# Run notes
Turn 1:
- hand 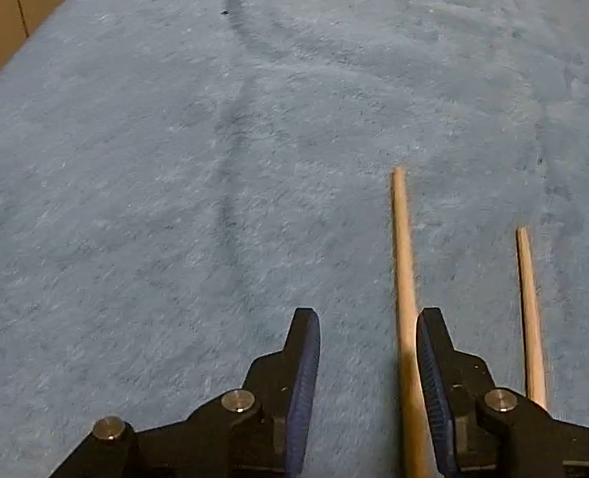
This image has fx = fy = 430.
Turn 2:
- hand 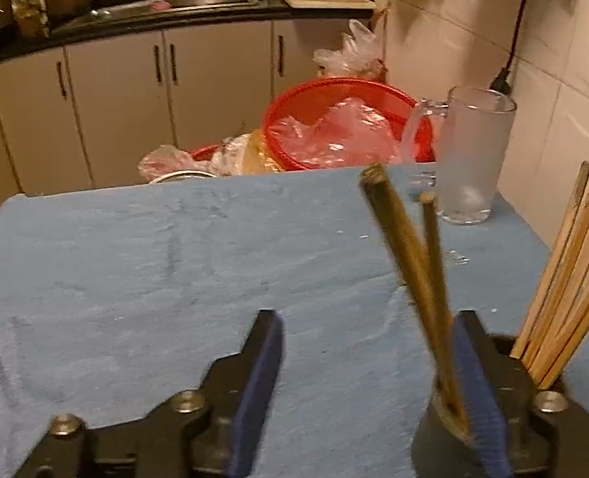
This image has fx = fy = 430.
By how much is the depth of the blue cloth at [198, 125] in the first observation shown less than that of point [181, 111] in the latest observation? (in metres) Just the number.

1.234

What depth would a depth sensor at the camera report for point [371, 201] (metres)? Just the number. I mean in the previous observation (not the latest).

0.175

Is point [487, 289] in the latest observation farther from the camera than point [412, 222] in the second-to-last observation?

yes

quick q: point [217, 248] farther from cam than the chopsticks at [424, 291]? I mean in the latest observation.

yes

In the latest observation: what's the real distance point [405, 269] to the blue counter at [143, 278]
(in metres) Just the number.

0.314

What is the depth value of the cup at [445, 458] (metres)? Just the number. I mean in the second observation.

0.213

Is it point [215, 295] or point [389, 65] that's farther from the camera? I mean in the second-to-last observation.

point [389, 65]

